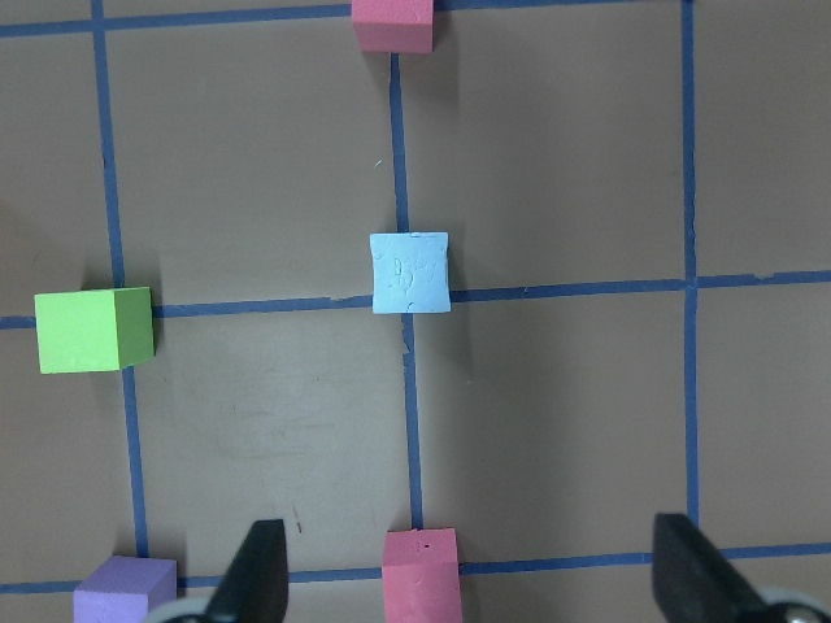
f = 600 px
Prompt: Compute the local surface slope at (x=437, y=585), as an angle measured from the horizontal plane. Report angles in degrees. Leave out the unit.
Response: 1

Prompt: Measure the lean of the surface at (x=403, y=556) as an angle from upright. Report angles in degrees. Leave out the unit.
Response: 4

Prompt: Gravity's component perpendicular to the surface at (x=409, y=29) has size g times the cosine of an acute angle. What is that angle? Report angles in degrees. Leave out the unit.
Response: 82

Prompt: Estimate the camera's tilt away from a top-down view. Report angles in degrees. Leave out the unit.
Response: 4

